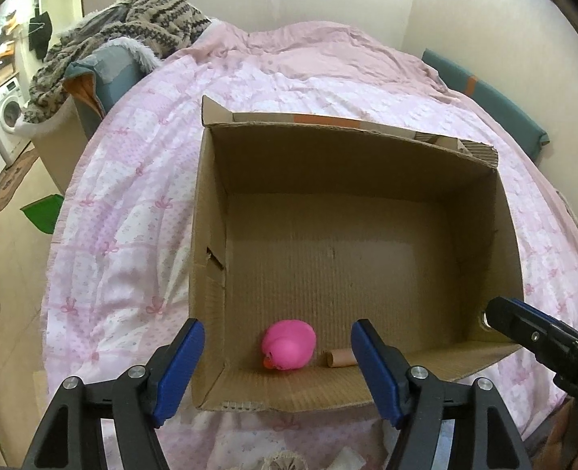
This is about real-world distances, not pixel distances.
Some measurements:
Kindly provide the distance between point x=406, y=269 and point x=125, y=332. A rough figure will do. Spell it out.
Thirty centimetres.
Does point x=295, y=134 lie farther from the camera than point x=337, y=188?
No.
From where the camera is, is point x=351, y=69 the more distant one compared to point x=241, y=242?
Yes.
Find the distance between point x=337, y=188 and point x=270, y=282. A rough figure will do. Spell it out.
Twelve centimetres.
